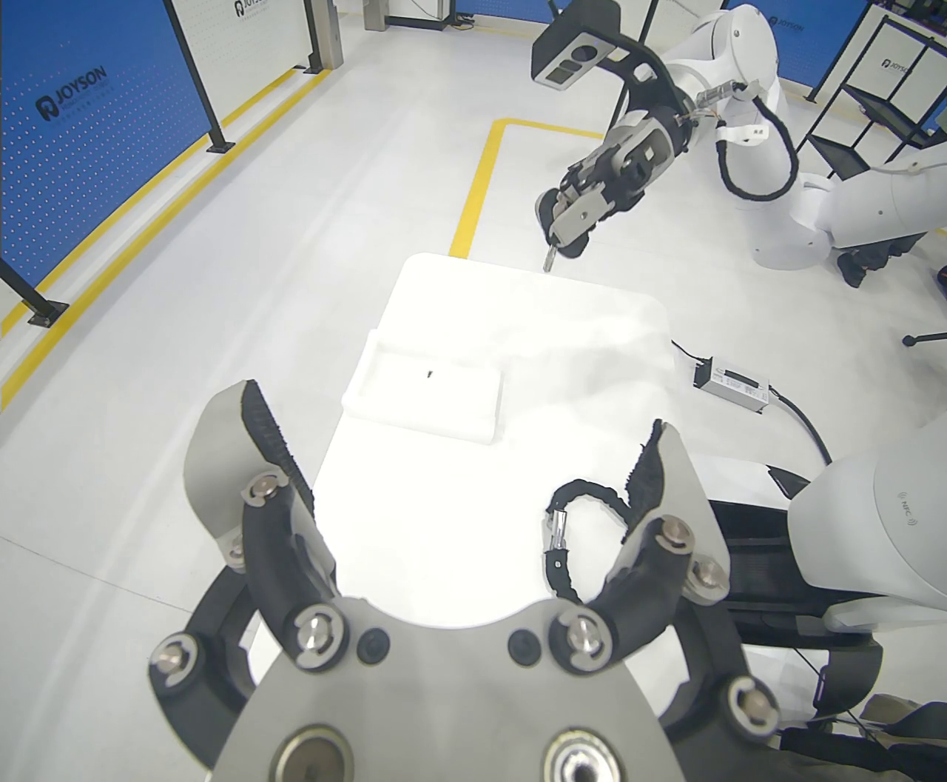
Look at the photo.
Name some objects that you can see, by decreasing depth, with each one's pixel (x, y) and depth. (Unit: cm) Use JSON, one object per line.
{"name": "small black part", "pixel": [703, 372], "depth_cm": 144.0}
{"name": "silver power adapter", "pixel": [718, 377], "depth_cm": 139.1}
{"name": "small black part", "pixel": [789, 483], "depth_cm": 88.3}
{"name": "small black part", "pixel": [558, 577], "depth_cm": 48.2}
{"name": "small black part", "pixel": [638, 603], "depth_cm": 6.8}
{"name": "small black part", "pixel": [373, 645], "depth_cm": 5.9}
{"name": "small black part", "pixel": [524, 646], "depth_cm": 5.9}

